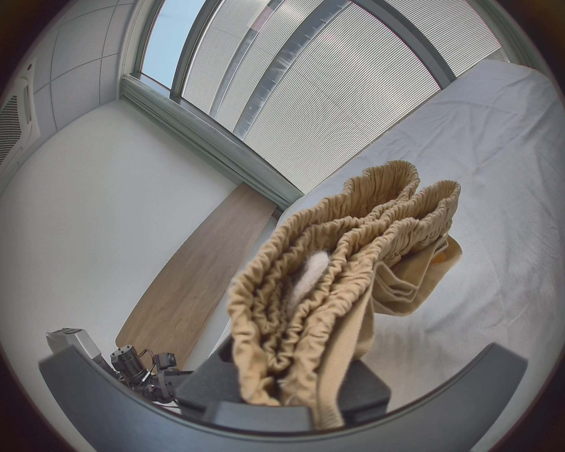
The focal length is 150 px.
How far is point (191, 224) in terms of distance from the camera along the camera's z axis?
0.997m

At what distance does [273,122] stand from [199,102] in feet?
2.572

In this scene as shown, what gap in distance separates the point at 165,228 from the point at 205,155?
0.755m

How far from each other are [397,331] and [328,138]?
3.622 feet

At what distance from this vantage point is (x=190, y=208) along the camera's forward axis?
1.039 meters

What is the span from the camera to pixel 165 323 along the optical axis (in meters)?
0.613

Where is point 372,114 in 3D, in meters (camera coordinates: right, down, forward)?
(0.569, -0.699, 0.731)

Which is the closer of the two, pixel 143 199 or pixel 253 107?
pixel 143 199

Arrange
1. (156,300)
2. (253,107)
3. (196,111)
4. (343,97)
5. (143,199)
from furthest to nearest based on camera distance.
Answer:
(196,111), (253,107), (143,199), (343,97), (156,300)

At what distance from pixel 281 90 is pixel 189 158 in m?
0.981

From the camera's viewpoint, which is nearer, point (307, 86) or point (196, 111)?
point (307, 86)

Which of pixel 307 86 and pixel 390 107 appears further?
pixel 307 86

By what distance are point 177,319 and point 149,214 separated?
28.06 inches

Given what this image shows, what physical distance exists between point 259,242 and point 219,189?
0.580 m

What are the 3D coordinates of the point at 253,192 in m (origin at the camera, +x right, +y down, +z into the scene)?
(-0.259, -0.308, 1.349)

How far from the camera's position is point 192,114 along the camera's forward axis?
1.003 m

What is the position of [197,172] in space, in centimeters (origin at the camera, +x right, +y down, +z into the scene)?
(-74.8, -47.8, 120.3)

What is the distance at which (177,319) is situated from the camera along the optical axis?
2.163 ft

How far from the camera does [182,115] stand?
0.980 m

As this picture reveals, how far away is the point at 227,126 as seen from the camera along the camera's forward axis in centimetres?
116.3

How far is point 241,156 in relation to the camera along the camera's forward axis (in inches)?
44.69

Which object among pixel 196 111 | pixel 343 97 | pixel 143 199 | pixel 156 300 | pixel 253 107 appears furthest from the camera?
pixel 196 111

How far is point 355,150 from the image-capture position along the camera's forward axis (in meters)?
0.926
